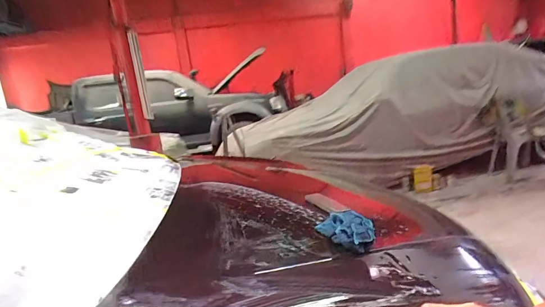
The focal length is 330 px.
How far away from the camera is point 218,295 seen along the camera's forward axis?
459 millimetres

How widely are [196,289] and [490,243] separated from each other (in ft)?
8.22

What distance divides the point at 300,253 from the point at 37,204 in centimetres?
56.4

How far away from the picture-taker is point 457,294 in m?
0.55

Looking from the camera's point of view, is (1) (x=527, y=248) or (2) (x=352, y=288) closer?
(2) (x=352, y=288)

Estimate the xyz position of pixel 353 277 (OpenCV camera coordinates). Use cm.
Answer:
(13.0, 20.0, 53.4)

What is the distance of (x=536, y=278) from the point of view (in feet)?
6.29

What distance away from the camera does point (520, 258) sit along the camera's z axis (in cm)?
214.9

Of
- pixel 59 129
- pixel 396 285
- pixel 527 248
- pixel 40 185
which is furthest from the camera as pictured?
pixel 527 248

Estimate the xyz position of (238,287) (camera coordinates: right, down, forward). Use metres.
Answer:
(-0.049, 0.193, 0.478)

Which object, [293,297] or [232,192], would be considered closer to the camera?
[293,297]

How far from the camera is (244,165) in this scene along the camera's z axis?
1.59 meters

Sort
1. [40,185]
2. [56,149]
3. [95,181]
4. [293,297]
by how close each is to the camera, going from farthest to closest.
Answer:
[56,149] → [95,181] → [40,185] → [293,297]

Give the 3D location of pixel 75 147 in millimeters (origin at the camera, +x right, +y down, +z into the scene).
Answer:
(-704, -21, 1181)

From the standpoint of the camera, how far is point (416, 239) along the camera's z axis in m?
0.71

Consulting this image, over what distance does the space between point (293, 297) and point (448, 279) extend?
1.023ft

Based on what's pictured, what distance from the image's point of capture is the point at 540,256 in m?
2.19

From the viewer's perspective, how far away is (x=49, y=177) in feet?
2.66

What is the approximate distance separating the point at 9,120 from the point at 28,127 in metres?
0.06

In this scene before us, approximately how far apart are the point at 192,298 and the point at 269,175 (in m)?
1.21

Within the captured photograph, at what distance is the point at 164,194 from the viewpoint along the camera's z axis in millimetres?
877

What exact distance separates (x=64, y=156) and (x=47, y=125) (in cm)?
45.0

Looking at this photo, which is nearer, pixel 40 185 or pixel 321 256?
pixel 321 256
